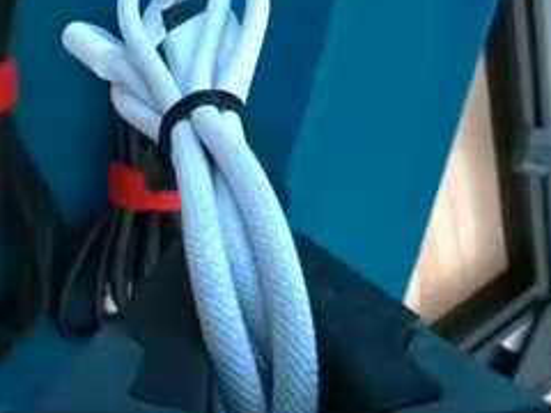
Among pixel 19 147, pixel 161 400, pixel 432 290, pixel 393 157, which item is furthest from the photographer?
pixel 432 290

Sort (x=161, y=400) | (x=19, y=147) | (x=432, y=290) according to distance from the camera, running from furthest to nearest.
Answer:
(x=432, y=290), (x=19, y=147), (x=161, y=400)

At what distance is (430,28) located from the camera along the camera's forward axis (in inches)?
10.91

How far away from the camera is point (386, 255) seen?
0.956ft

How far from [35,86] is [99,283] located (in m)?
0.07

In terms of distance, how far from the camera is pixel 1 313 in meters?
0.24

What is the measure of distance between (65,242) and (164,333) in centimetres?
19.7

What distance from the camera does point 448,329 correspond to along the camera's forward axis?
1.345 ft

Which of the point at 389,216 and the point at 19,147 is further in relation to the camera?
the point at 389,216

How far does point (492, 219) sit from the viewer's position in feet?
1.37

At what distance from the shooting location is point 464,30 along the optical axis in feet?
0.87

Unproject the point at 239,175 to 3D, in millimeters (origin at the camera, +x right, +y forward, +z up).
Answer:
(-5, 96, 4)

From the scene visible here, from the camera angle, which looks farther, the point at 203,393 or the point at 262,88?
the point at 262,88

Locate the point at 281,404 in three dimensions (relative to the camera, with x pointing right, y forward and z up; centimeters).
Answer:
(0.0, 8.0, -2.0)

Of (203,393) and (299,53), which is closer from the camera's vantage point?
(203,393)

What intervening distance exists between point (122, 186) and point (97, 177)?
0.02 m

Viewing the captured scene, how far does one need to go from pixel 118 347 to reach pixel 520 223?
38.0cm

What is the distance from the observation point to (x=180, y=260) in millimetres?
92

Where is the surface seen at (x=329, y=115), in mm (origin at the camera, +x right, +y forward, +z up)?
(21, 312, 38)

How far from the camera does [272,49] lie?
0.30 meters

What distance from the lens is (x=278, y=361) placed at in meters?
0.08
